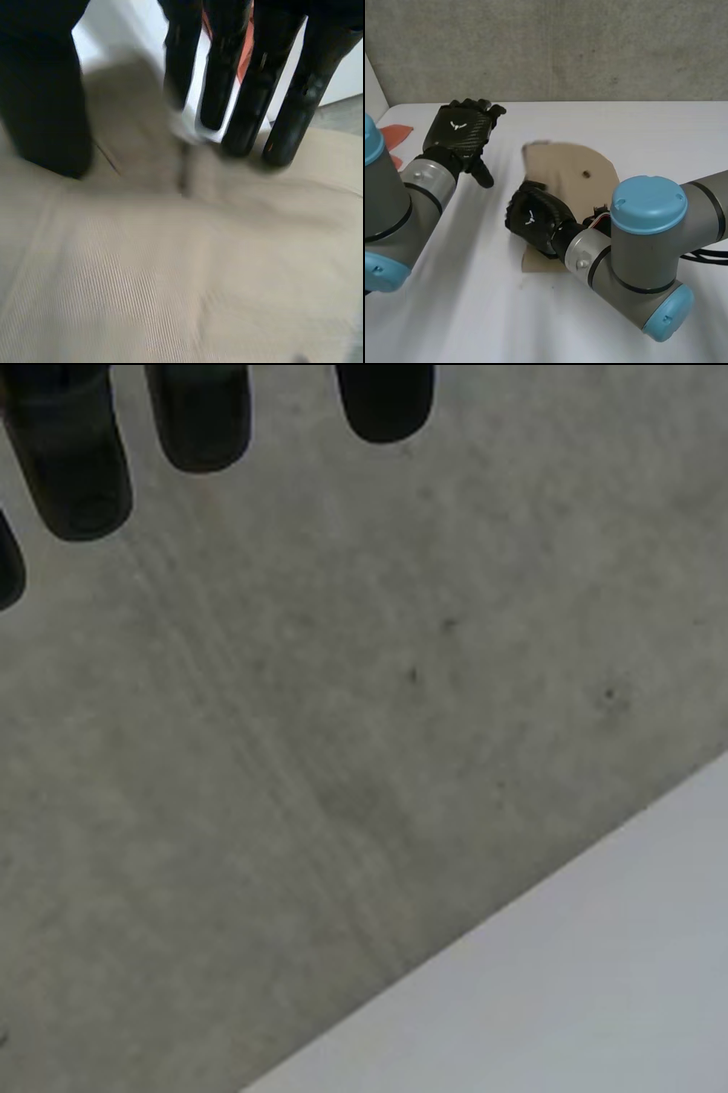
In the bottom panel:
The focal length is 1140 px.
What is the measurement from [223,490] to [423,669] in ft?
0.506

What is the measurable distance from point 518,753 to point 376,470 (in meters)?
0.191

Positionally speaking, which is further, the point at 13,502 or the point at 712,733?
the point at 712,733

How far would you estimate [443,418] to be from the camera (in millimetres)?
709

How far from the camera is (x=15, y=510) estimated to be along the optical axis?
2.052 feet

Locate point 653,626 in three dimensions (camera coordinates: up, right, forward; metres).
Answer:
(0.067, 0.192, 0.751)

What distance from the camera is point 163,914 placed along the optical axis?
0.637 metres

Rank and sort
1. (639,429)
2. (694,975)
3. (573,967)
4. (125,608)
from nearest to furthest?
(694,975) → (573,967) → (125,608) → (639,429)

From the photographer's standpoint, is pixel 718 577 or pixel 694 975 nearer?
pixel 694 975

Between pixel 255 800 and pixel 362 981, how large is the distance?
0.127m

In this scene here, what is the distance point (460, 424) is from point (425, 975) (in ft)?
1.098

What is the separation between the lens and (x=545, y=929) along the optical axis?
62.1 cm

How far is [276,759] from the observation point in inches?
26.15

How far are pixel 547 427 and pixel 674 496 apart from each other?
10.0cm

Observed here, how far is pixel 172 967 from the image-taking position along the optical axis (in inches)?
25.10

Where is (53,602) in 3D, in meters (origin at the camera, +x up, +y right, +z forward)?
(0.066, -0.166, 0.629)

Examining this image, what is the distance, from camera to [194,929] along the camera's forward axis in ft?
2.110

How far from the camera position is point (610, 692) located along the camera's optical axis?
73.8 centimetres

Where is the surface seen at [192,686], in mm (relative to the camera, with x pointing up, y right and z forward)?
(22, -96, 651)

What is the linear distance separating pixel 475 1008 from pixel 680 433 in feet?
1.371

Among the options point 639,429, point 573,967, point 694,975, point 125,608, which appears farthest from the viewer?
point 639,429

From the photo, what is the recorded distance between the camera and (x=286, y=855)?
0.663 m

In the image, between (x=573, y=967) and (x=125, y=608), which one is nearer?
(x=573, y=967)
